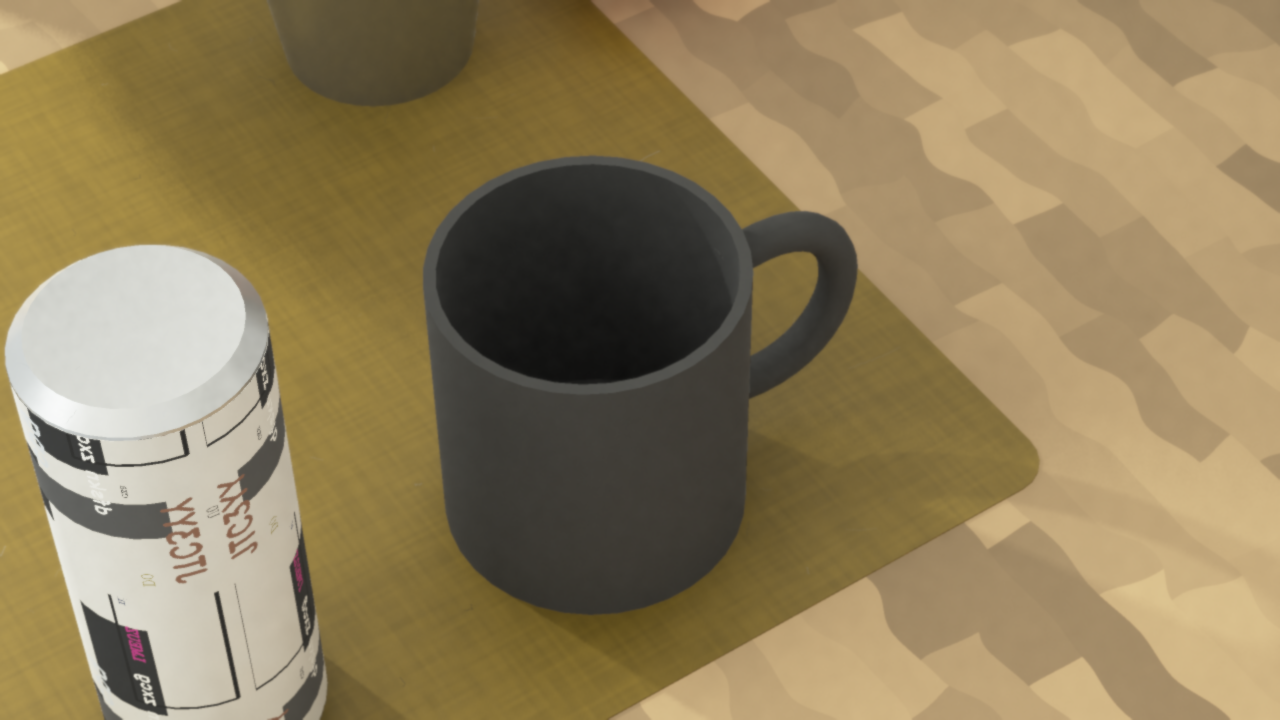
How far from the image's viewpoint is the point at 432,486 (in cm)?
67.9

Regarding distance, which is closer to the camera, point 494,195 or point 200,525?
point 200,525

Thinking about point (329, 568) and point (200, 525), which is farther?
point (329, 568)

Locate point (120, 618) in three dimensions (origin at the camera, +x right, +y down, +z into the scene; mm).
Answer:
(-111, 55, 567)

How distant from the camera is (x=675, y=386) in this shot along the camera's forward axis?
0.597 meters

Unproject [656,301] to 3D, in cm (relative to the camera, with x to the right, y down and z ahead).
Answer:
(0.4, -1.5, 67.0)

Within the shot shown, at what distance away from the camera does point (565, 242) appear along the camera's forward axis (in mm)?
658

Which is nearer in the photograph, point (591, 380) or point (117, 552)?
point (117, 552)

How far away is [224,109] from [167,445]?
0.267 m

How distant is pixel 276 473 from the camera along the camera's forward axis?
558 mm

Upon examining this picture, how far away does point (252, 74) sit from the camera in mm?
784

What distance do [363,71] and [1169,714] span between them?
0.295 m

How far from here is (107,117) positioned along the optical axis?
77.2cm

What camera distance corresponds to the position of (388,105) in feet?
2.542

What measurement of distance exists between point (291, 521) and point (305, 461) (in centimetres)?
11.1

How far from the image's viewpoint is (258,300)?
1.783 feet

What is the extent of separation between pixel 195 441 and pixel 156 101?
0.272m
